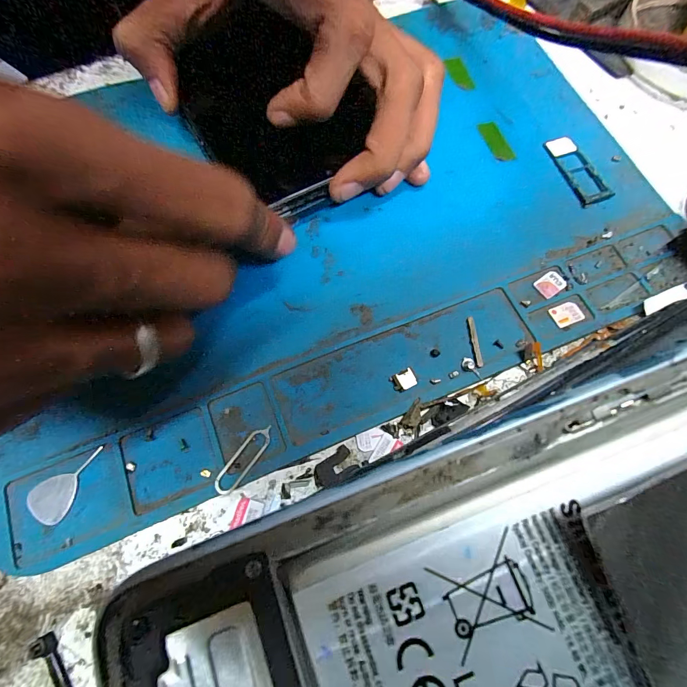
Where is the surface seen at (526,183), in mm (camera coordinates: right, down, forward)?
(86, -75, 164)

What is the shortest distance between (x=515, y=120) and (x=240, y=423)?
0.19 meters

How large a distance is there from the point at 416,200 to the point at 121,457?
0.16 metres

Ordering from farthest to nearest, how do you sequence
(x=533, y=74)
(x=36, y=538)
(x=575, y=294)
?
(x=533, y=74) > (x=575, y=294) > (x=36, y=538)

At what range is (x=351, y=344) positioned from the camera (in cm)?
13.5

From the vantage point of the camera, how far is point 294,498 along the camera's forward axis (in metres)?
0.12

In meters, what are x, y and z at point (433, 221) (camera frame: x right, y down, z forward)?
(0.040, -0.055, 0.158)

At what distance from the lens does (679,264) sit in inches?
5.98

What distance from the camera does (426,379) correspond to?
13.1cm

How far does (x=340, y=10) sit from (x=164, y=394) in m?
0.14

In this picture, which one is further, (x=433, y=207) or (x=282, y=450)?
(x=433, y=207)

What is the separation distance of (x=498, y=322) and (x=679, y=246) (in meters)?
0.09

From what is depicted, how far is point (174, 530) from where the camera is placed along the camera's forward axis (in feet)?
0.38

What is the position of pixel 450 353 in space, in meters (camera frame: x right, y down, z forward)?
(0.042, 0.004, 0.136)

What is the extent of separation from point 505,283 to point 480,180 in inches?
2.16

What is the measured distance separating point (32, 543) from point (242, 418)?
7.5 cm

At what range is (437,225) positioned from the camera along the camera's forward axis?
6.20 inches

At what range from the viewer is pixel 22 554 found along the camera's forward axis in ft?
0.36

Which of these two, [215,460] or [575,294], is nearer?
[215,460]

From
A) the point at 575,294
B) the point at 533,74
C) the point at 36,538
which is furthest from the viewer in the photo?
the point at 533,74

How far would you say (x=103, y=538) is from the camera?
0.11 meters

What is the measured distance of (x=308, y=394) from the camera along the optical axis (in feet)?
0.43

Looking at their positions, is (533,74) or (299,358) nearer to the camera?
(299,358)
